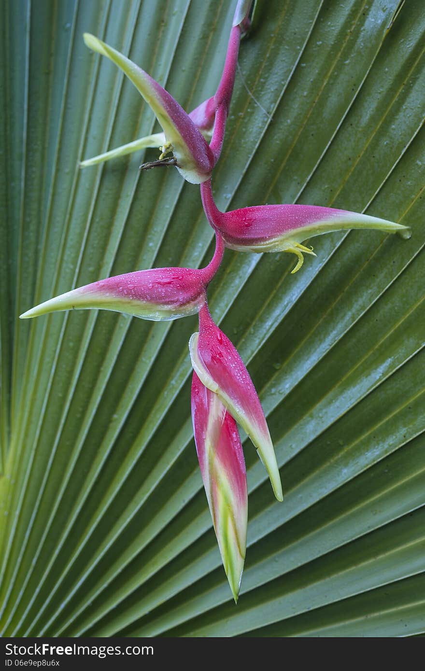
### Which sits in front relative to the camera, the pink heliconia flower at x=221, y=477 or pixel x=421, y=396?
pink heliconia flower at x=221, y=477

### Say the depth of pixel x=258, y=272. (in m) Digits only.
0.459

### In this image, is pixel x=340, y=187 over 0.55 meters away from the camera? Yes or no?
no

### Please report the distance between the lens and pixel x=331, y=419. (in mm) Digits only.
452

